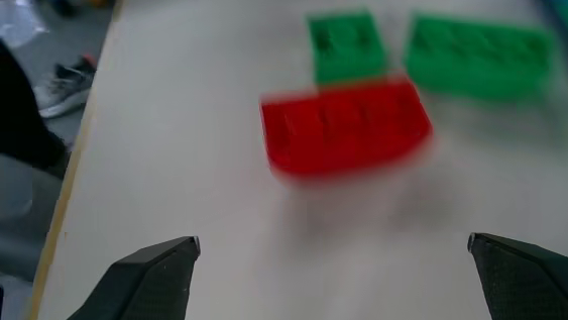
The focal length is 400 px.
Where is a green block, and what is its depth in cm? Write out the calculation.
Position in the image: (348, 48)
Opposite edges: (314, 50), (380, 42)
Size in the image = sqrt((380 - 314)^2 + (50 - 42)^2) = 66 px
True size: about 3.0 cm
Depth = focal length * true size / size in the image = 400 * 3.0 / 66 = 18.2 cm
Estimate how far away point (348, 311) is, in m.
0.14
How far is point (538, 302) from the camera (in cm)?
7.4
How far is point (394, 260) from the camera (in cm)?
14.7
